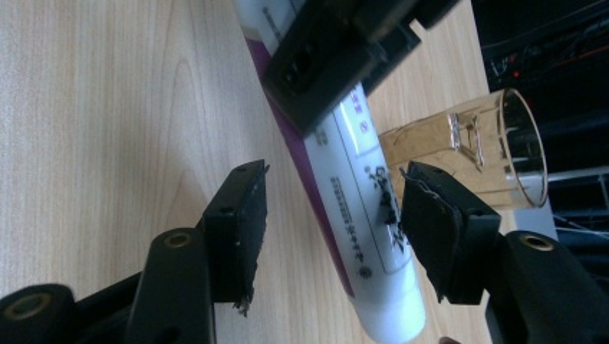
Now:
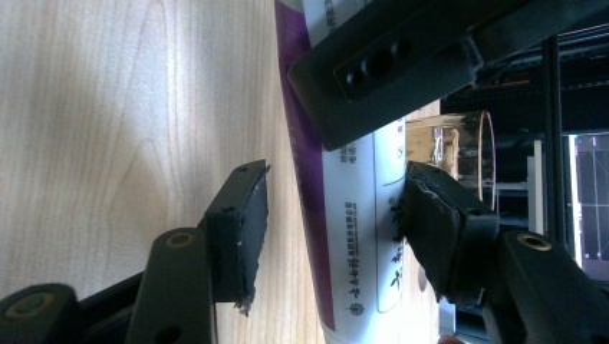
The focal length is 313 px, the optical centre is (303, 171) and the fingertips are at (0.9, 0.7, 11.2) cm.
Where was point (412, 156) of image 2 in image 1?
[424, 146]
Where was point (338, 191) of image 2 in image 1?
[322, 170]
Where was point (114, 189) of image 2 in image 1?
[166, 212]
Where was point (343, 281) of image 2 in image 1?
[348, 249]
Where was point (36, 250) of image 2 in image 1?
[116, 261]
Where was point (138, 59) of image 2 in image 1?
[174, 108]
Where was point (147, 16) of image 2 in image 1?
[177, 75]
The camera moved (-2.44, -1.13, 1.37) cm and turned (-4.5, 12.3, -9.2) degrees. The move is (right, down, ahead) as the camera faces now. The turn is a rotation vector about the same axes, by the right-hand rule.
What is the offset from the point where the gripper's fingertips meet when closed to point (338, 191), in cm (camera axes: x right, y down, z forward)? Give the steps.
Match in image 1: (322, 170)
Lens distortion: small
Without the rotation = (322, 170) rotated by (4.5, -12.3, 9.2) degrees = (257, 143)
Disparity in x = 257 - 338 = -81 px
Pixels from centre = 257 - 303 = -46 px
Depth = (focal length * move right - pixels from centre * move ahead) / disparity = (313 * (-2.44) - (-46) * 1.37) / (-81) = (-763.72 - (-63.02)) / (-81) = -700.7 / (-81) = 8.7 cm
Right of the camera = (x - centre x) * depth / focal length = (338 - 303) * 8.7 / 313 = 1.0 cm
Down from the camera = (y - centre y) * depth / focal length = (191 - 171) * 8.7 / 313 = 0.6 cm
Offset = (right, down, depth) - fingertips = (1.0, 0.6, 8.7) - (0.9, 0.7, 11.2) = (0.1, -0.1, -2.5) cm
Between the fingers? yes
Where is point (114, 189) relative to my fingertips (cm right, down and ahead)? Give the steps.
Match in image 1: (166, 212)
Lens distortion: small
Without the rotation = (166, 212) rotated by (4.5, -12.3, 9.2) degrees = (74, 160)
Disparity in x = 74 - 114 = -40 px
Pixels from centre = 74 - 303 = -229 px
Depth = (focal length * move right - pixels from centre * move ahead) / disparity = (313 * (-2.44) - (-229) * 1.37) / (-40) = (-763.72 - (-313.73)) / (-40) = -449.99 / (-40) = 11.2 cm
Right of the camera = (x - centre x) * depth / focal length = (114 - 303) * 11.2 / 313 = -6.8 cm
Down from the camera = (y - centre y) * depth / focal length = (189 - 171) * 11.2 / 313 = 0.6 cm
Offset = (right, down, depth) - fingertips = (-6.8, 0.6, 11.2) - (0.9, 0.7, 11.2) = (-7.7, -0.1, 0.0) cm
Between the fingers? no
